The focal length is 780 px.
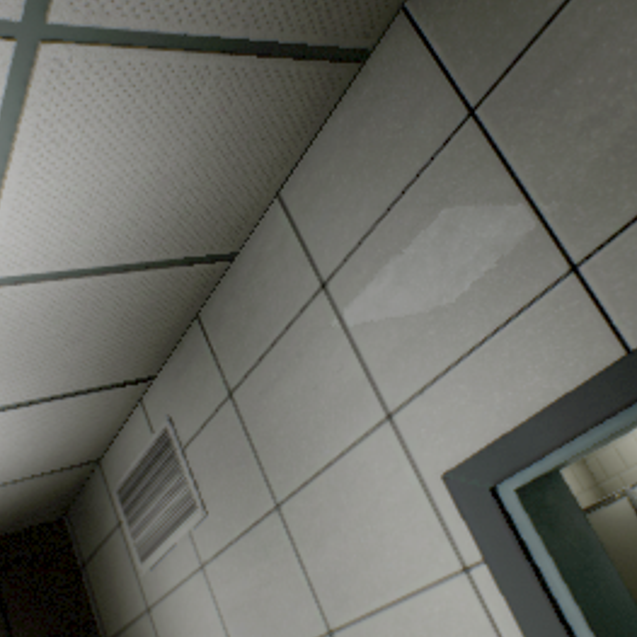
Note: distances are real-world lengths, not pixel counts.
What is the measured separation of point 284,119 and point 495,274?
80 cm

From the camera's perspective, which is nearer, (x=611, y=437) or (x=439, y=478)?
(x=611, y=437)

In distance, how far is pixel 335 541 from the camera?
108 inches

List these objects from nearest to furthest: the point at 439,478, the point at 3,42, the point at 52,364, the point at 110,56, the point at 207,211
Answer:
1. the point at 3,42
2. the point at 110,56
3. the point at 439,478
4. the point at 207,211
5. the point at 52,364

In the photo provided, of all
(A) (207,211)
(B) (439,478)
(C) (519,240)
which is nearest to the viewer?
(C) (519,240)

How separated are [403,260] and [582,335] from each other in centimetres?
61

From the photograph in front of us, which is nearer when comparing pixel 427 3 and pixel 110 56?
pixel 110 56

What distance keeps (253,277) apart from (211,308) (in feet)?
1.17

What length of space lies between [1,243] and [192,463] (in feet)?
5.23

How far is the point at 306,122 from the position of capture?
2385mm

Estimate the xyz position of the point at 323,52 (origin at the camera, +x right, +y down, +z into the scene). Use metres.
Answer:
(0.01, -0.75, 2.15)

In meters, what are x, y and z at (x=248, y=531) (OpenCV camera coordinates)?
(-0.29, 0.87, 3.21)

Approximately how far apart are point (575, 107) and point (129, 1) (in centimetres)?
103

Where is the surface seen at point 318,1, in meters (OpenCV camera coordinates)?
(0.00, -0.81, 1.95)

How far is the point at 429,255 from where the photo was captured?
2.18m

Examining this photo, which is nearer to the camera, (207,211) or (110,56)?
(110,56)

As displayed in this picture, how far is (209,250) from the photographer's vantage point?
2.83 meters

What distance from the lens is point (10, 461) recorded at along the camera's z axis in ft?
12.5

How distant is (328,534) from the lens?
2764mm

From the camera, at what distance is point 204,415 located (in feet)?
11.1

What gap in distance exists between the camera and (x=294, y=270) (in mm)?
2700

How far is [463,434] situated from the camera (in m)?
2.18

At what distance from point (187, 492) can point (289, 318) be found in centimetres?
124
